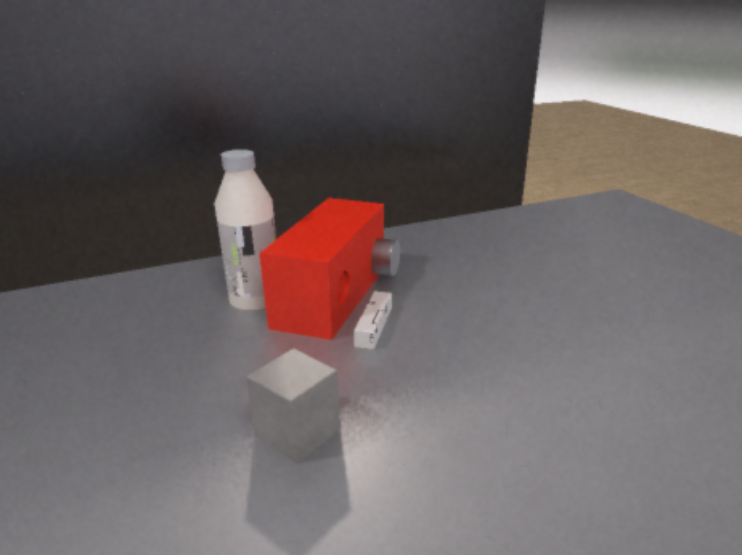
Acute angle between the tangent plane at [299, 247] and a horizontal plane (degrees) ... 0
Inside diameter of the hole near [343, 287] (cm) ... 3.3
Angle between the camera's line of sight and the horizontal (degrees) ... 27
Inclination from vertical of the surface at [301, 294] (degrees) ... 0
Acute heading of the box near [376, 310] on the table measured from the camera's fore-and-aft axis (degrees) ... 14
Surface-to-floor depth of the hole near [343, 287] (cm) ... 0.5
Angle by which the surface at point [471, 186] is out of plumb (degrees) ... 0
